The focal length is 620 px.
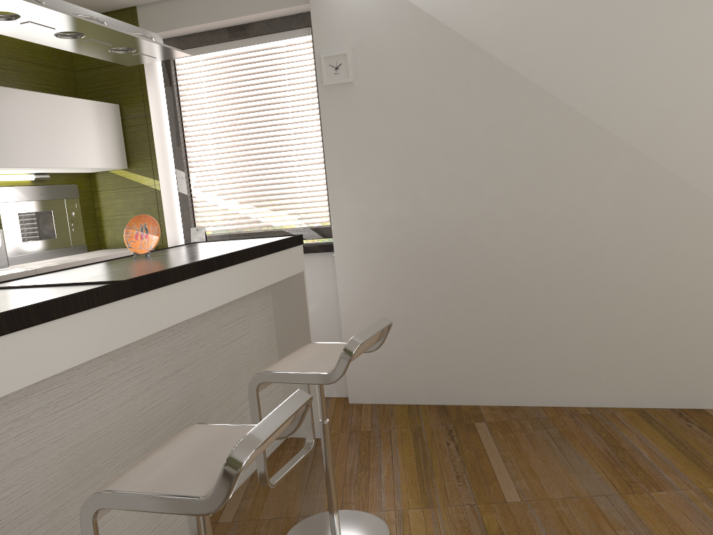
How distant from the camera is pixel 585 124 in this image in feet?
10.8

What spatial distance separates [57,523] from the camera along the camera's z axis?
1.87 meters

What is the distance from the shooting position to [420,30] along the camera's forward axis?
3.46 meters

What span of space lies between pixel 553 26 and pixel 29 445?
10.0 ft

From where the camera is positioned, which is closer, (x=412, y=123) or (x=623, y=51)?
(x=623, y=51)

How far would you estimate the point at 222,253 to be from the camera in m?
2.59

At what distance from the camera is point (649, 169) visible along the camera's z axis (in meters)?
3.23

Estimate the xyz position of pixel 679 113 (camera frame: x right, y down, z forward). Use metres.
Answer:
(1.65, -0.78, 3.15)

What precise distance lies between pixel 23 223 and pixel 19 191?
0.20m

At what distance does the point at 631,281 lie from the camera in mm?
3338

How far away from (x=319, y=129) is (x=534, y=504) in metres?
2.60

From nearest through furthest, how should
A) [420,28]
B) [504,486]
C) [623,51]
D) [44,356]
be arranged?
[44,356] < [504,486] < [623,51] < [420,28]

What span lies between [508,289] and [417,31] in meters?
1.54

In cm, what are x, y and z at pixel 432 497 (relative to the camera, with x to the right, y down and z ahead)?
(33, 99, 267)

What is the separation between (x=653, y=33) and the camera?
10.3 feet

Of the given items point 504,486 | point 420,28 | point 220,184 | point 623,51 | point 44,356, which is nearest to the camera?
point 44,356

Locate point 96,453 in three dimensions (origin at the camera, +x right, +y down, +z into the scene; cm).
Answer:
(-86, 62, 204)

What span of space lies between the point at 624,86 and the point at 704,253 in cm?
97

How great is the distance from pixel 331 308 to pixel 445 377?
853 mm

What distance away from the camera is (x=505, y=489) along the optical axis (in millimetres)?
2678

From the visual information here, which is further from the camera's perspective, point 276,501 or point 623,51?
point 623,51

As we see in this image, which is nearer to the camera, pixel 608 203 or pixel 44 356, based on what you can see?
pixel 44 356

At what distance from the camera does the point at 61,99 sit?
370 cm
